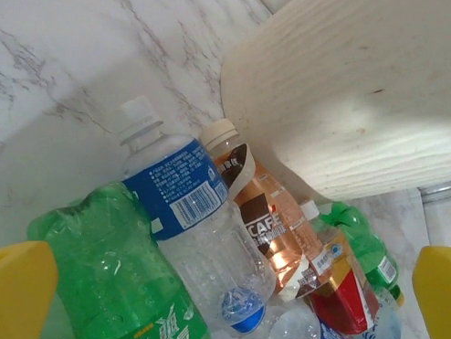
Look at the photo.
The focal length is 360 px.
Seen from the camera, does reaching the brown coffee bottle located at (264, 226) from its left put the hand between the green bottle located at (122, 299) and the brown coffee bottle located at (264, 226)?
Yes
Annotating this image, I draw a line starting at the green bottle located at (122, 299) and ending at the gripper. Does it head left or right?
Right
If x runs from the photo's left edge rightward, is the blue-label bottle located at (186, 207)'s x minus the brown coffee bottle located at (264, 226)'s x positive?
No
